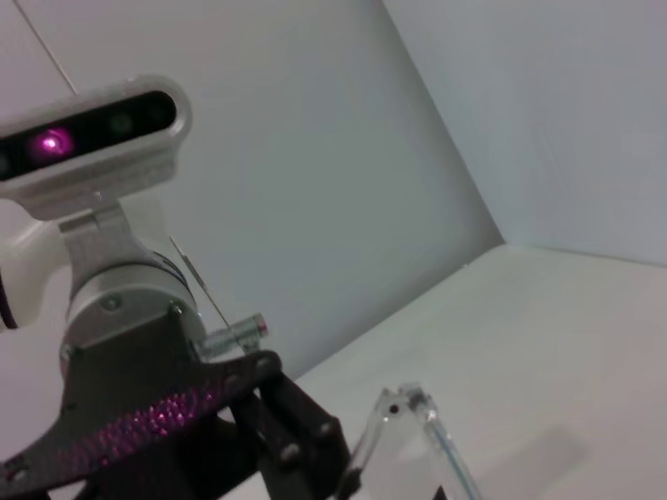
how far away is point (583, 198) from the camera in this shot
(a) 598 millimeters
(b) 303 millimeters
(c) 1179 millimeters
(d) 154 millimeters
a
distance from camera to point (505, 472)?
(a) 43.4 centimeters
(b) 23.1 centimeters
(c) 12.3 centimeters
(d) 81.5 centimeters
a
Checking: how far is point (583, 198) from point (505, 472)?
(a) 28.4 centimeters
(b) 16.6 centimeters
a
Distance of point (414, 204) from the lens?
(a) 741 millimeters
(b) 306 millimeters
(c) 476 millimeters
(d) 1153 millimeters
a
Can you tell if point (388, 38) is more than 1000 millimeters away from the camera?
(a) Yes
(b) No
b
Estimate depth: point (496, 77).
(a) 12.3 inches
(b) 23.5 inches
b
